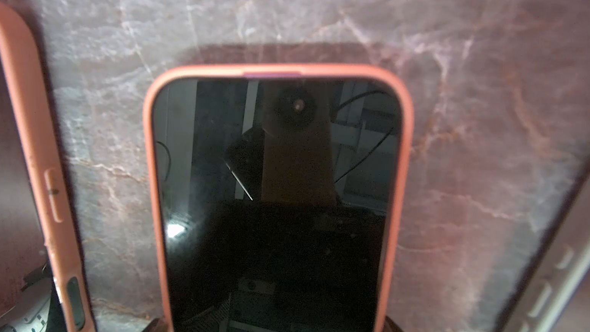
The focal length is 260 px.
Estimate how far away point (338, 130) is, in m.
0.072
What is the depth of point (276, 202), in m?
0.079
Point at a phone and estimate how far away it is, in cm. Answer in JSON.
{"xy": [280, 146], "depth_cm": 7.5}
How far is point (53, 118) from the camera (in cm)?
9.0
